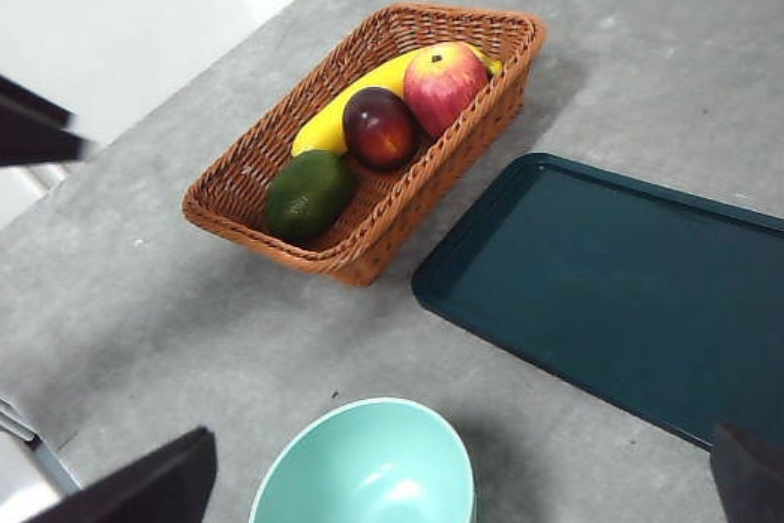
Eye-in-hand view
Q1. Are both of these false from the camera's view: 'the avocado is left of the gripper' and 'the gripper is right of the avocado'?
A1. No

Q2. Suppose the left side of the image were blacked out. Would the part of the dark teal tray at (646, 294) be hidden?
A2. No

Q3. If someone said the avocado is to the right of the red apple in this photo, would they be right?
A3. No

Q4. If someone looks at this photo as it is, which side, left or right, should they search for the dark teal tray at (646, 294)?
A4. Right

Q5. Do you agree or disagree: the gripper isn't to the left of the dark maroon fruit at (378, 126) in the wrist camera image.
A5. Agree

